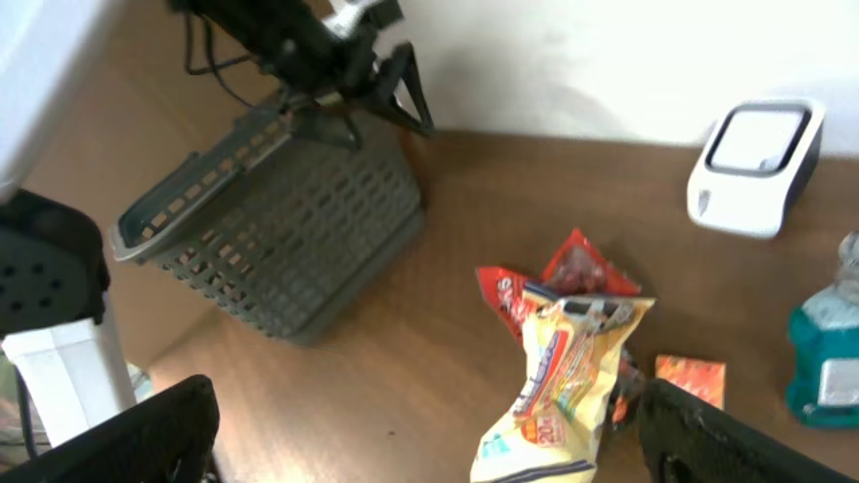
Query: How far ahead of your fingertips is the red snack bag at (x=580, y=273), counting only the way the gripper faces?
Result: 35.2 cm
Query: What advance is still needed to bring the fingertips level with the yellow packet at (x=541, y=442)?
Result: 17.3 cm
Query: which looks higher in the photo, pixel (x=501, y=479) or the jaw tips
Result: the jaw tips
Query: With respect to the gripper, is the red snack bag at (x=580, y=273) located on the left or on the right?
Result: right
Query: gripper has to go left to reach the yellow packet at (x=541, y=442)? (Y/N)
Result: N
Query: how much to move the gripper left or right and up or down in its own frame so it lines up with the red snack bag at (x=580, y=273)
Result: 16.9 cm right; 16.2 cm down
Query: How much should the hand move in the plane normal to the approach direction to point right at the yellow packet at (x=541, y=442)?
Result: 9.0 cm right; 21.5 cm down
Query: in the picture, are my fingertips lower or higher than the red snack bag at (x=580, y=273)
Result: lower
